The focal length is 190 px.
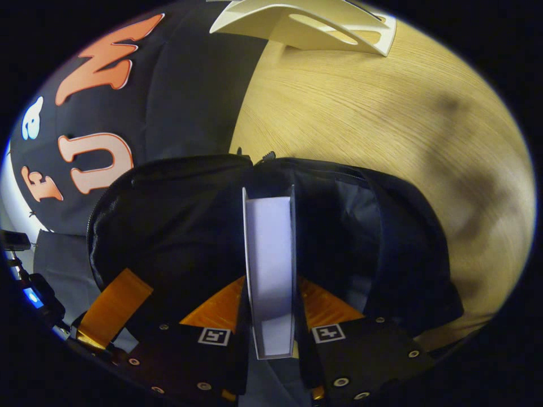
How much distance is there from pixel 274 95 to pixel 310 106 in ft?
0.471

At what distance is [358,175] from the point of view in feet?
0.503

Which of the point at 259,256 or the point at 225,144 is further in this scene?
the point at 225,144

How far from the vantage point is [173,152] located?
0.553m

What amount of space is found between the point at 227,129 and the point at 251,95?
0.189m

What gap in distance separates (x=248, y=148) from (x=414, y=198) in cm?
44.0

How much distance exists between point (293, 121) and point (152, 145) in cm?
48.1

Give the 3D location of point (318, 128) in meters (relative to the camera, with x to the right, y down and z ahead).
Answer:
(0.068, -0.123, 0.235)

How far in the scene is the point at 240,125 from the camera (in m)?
0.542

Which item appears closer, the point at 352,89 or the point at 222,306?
the point at 222,306

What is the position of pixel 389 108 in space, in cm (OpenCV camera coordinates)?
(12.3, -11.3, 13.2)

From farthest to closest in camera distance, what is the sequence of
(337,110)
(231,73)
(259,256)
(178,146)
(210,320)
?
(178,146)
(231,73)
(337,110)
(259,256)
(210,320)

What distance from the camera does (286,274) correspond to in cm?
10.4

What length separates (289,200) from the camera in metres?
0.108

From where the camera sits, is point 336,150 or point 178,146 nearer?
point 336,150

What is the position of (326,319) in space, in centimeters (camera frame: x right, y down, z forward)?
(2.9, 6.6, 7.0)

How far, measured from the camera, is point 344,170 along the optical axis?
0.167 m

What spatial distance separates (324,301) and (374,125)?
19.2 cm

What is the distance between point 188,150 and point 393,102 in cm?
63.0

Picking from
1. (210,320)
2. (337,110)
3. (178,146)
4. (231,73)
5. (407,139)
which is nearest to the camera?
(210,320)

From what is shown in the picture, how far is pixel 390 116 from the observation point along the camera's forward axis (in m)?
0.135

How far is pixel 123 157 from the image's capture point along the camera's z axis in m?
0.448

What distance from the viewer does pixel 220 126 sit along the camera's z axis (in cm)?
56.7
